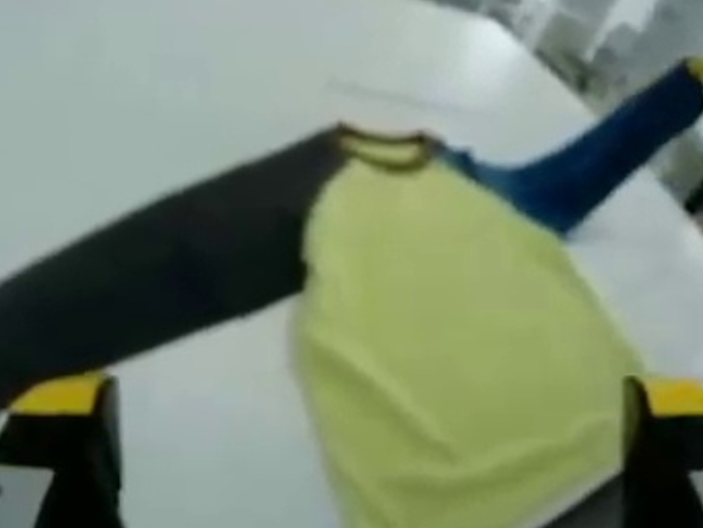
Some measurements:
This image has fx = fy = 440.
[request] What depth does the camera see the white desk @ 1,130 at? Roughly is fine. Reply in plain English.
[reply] Seen from the camera, the white desk @ 1,130 lies at a depth of 33 centimeters.
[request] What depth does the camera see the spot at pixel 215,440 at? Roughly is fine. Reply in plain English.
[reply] Seen from the camera, the spot at pixel 215,440 lies at a depth of 26 centimeters.
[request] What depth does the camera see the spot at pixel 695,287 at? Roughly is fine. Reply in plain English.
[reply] Seen from the camera, the spot at pixel 695,287 lies at a depth of 57 centimeters.
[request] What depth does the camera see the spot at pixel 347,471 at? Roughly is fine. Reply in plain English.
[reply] Seen from the camera, the spot at pixel 347,471 lies at a depth of 27 centimeters.
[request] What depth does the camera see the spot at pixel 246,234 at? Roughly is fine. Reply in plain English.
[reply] Seen from the camera, the spot at pixel 246,234 lies at a depth of 36 centimeters.
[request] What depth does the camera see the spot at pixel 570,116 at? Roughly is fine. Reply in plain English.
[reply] Seen from the camera, the spot at pixel 570,116 lies at a depth of 86 centimeters.
